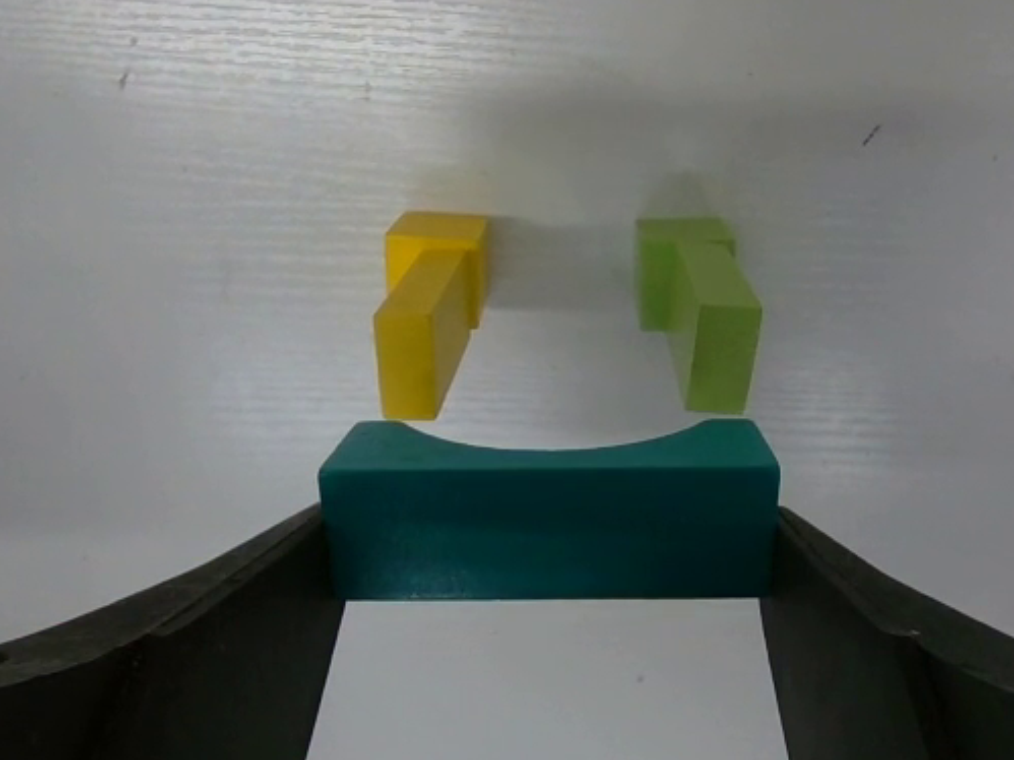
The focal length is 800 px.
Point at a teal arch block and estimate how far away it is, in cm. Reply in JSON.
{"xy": [671, 517], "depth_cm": 13.2}
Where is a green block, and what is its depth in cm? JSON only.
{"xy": [661, 234], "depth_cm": 21.5}
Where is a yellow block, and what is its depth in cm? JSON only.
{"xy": [423, 324], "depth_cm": 16.6}
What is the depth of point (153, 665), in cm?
8.0
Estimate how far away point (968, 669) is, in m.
0.07
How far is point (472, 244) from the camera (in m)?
0.21
